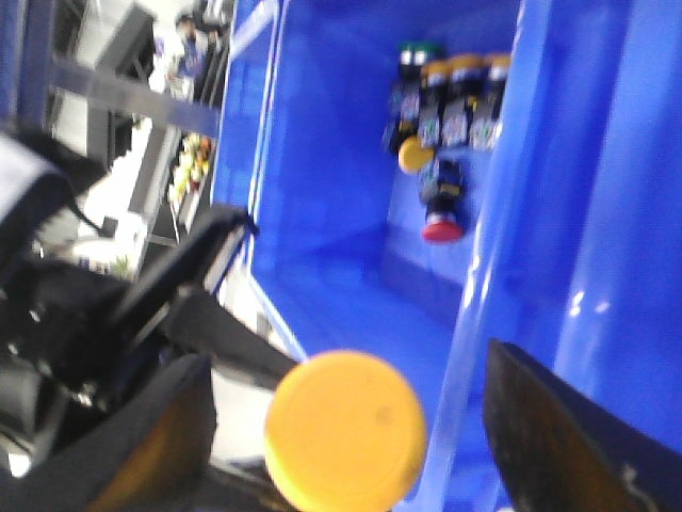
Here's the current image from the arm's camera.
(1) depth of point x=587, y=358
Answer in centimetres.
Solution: roughly 15.0 cm
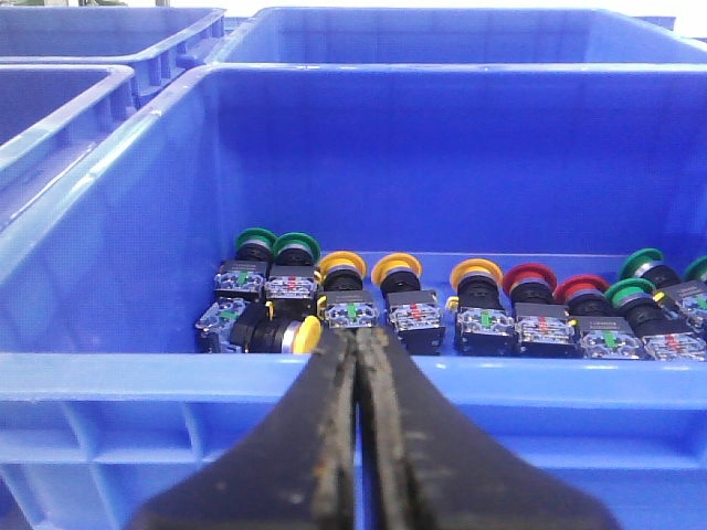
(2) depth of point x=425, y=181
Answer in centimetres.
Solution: roughly 43.7 cm
